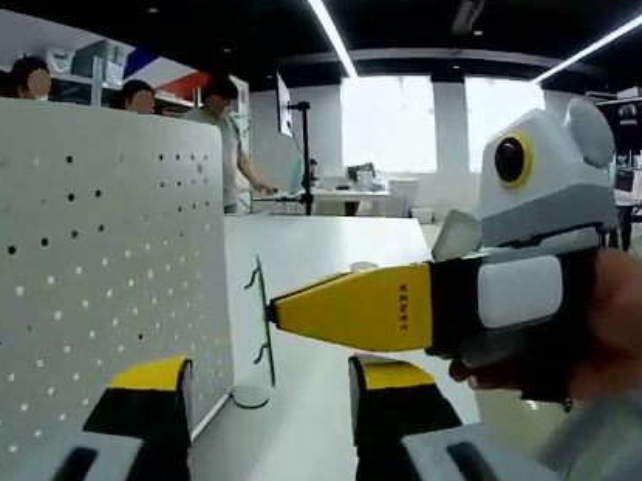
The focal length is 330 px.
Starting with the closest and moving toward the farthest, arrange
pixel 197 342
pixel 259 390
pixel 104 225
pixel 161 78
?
1. pixel 104 225
2. pixel 197 342
3. pixel 259 390
4. pixel 161 78

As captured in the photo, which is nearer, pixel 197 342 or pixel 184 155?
pixel 184 155

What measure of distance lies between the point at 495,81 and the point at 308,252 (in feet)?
18.532

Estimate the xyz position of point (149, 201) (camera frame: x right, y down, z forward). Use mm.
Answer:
(-146, -31, 251)

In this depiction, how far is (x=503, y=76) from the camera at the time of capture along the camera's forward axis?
15.422 feet

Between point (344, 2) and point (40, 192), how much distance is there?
4062 millimetres

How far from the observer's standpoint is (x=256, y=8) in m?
2.946

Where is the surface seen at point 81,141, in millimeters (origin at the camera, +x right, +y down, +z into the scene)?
(-160, -64, 169)

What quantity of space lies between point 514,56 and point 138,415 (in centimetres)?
580.7

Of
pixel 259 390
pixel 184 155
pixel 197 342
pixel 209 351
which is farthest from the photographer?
pixel 259 390

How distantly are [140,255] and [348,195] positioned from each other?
3.248 m

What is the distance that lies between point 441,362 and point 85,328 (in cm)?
51.9

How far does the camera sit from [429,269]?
3.75 inches

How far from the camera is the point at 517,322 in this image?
0.091 m

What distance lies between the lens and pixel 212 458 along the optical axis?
30.6 cm

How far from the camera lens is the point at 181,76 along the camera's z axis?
12.625 feet

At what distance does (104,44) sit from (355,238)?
8.422 ft

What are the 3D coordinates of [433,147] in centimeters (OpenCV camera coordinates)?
(197.5, -152.0, 522.0)

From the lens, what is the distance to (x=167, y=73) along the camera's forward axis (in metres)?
3.560

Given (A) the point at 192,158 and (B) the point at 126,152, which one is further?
(A) the point at 192,158

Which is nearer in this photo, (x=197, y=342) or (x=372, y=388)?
(x=372, y=388)

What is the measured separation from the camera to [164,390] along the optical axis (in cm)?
8.2

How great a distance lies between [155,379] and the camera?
0.283 ft
